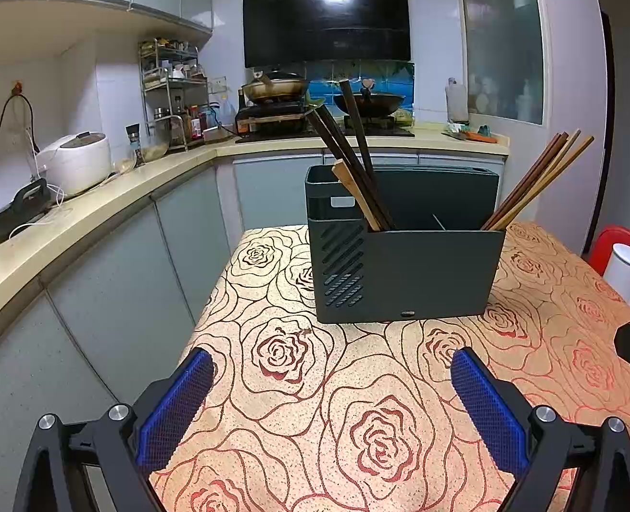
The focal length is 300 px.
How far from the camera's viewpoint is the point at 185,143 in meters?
1.205

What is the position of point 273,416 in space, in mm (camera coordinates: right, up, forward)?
(-38, -140, 232)

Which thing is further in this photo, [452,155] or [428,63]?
[428,63]

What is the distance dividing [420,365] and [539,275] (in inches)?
11.51

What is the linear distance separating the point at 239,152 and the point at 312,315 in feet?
3.112

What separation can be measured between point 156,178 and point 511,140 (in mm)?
1270

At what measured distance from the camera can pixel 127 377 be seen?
586mm

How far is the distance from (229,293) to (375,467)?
0.299 metres

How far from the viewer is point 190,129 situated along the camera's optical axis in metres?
1.296

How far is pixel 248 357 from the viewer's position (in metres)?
0.298

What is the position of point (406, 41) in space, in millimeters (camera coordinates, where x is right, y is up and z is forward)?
(446, 1100, 1167)

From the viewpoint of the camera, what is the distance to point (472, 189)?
0.288 metres

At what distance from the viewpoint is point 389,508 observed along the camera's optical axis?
148 mm

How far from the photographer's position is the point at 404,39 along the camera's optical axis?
1163mm

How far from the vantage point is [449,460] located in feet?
0.572

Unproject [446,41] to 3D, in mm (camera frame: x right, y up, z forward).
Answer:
(703, 1209, 1207)

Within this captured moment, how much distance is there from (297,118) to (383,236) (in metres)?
1.040

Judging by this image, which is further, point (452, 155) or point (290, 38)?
point (290, 38)

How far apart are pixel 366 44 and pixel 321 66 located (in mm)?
287

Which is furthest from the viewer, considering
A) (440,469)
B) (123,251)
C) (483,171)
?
(123,251)

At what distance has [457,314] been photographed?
322mm

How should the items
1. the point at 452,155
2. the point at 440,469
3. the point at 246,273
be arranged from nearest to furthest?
the point at 440,469, the point at 246,273, the point at 452,155
